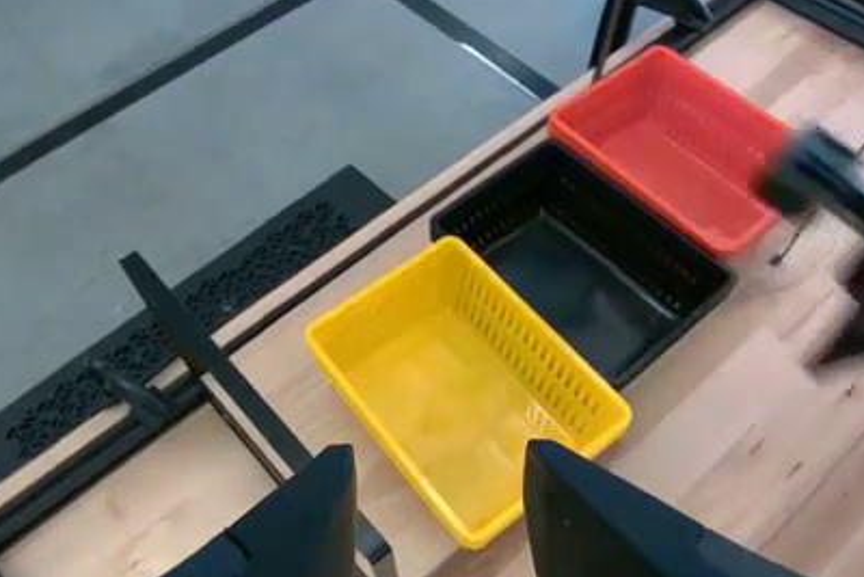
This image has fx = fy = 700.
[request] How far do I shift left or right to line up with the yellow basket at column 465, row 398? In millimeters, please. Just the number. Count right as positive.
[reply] 47
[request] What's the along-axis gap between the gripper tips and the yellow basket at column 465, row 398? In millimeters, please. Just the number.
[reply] 314
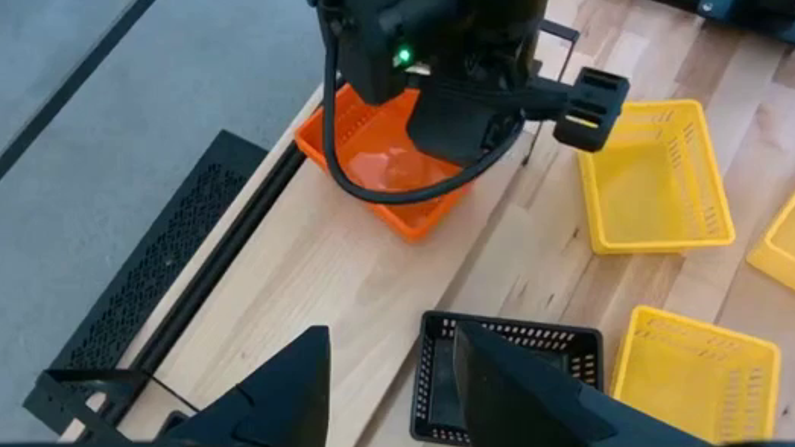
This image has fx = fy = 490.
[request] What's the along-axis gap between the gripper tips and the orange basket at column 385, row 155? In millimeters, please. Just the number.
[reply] 421
